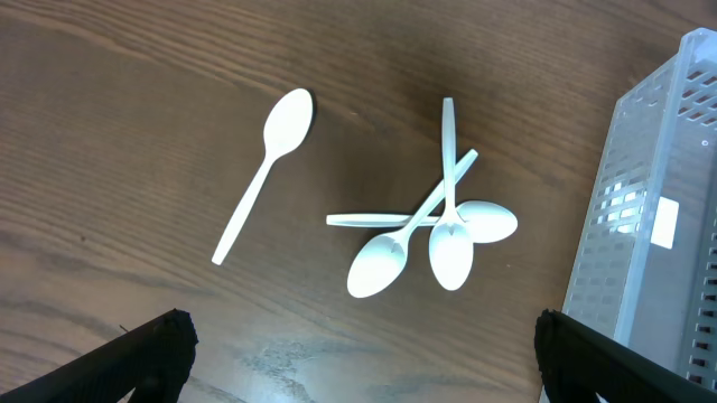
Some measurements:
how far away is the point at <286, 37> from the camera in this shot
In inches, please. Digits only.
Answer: 13.8
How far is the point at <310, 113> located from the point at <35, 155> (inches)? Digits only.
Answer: 9.8
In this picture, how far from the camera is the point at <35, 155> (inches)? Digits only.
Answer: 12.7
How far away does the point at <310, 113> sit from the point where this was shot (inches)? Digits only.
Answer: 12.7
